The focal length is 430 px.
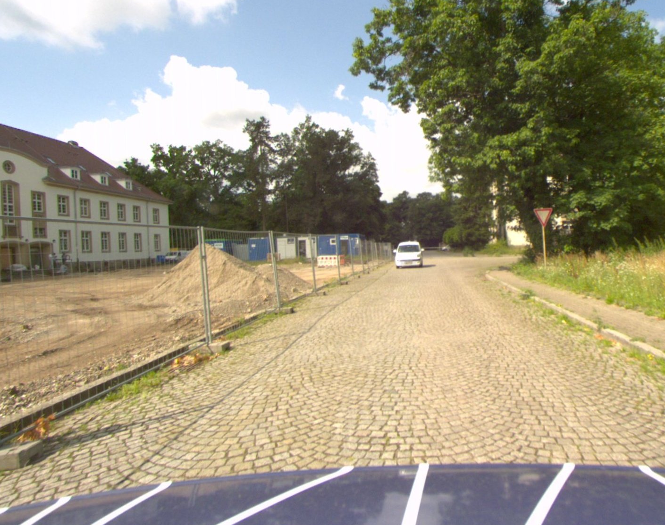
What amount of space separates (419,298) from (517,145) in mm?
8869

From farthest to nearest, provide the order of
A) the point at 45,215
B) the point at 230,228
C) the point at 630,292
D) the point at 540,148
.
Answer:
the point at 230,228, the point at 45,215, the point at 540,148, the point at 630,292

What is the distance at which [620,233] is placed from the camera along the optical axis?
17347 millimetres

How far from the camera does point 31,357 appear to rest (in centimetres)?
1000

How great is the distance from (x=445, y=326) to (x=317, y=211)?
2473 inches

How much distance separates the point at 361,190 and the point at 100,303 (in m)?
56.5

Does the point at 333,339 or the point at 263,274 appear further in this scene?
the point at 263,274

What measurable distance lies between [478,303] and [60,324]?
12721 mm

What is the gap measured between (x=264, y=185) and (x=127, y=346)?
65.2 metres

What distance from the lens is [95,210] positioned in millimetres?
57534

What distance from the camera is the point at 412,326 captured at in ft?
27.4

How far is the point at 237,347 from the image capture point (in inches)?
319

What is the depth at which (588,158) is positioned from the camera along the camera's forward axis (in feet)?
55.7

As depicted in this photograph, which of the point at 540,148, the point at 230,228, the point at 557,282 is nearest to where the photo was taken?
the point at 557,282

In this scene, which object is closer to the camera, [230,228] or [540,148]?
[540,148]

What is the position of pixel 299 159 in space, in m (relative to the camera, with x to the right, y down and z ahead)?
(-4.25, -16.05, 69.09)

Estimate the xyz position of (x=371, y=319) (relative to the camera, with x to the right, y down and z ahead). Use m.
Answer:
(0.96, 1.26, 9.60)

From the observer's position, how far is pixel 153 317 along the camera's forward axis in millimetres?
14753

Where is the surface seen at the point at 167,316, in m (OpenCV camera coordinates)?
(-4.75, 1.61, 14.55)

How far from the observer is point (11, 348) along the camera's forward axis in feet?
38.6

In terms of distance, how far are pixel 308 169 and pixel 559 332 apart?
66022mm

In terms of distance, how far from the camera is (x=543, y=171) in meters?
16.1

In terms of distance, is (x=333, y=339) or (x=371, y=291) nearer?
(x=333, y=339)
